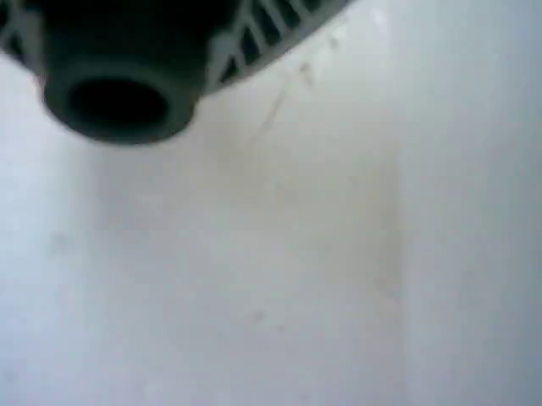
* **measured depth of the spot at (x=301, y=167):** 0.16 m
* **closer to camera (the spot at (x=468, y=61) vs the spot at (x=399, y=360)):** the spot at (x=468, y=61)
* **the spot at (x=179, y=274) distance from viewpoint:** 0.17 m
